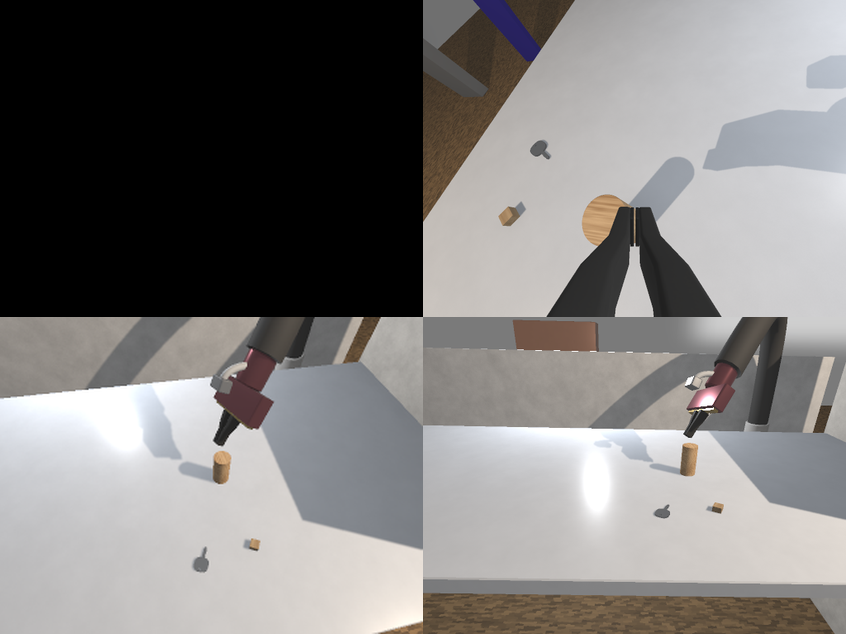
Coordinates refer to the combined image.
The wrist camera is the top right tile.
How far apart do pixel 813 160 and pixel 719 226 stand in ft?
0.402

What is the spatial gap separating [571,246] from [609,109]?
0.211 m

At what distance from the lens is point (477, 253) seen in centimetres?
23.0

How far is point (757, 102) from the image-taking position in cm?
21.8

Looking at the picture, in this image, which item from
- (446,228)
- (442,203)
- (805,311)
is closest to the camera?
(805,311)

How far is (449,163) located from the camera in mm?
1415

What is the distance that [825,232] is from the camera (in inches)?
5.80

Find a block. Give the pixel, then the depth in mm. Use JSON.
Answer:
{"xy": [509, 216], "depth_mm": 228}

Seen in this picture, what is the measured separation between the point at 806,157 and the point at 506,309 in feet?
1.224

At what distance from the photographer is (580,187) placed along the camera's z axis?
233 mm

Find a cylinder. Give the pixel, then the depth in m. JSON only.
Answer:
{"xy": [602, 218], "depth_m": 0.128}

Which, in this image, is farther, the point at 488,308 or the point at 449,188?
the point at 449,188

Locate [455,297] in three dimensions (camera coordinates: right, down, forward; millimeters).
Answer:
(-228, 178, 210)

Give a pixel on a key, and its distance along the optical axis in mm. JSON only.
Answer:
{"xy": [539, 149], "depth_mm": 281}

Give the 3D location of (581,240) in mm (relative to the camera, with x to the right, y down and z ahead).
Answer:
(-65, 99, 201)

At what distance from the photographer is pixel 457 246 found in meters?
0.244

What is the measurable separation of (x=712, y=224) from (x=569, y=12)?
2.234ft

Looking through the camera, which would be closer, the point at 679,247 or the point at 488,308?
the point at 679,247

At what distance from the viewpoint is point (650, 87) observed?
281 millimetres

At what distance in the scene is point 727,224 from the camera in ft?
0.554
